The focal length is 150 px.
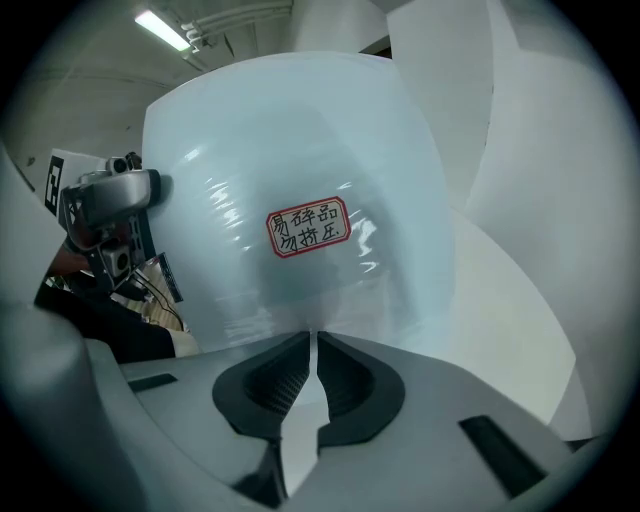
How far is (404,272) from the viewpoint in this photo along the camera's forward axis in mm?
126

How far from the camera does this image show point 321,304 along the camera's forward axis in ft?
0.383

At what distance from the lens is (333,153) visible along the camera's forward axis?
0.098 metres

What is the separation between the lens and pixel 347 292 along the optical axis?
11.9 centimetres

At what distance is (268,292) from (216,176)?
9.2 centimetres

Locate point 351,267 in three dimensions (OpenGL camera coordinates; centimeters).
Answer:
(2.7, -0.9, -11.6)

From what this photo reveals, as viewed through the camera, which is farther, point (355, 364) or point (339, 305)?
point (339, 305)

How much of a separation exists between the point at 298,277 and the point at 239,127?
0.116 meters

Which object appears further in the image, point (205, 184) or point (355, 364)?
point (205, 184)

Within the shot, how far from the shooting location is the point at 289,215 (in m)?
0.102

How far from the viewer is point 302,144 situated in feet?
0.305

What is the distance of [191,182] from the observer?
3.23 inches

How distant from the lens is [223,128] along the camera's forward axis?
0.249ft

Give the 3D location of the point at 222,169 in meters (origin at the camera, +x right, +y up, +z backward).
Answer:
(-0.066, 0.060, -0.086)

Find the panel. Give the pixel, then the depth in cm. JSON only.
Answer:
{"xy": [299, 139], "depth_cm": 9.1}

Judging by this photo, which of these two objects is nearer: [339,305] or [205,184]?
[205,184]

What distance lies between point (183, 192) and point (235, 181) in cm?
4.1

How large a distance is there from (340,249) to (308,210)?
1.46 inches

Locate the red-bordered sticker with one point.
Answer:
(308, 227)
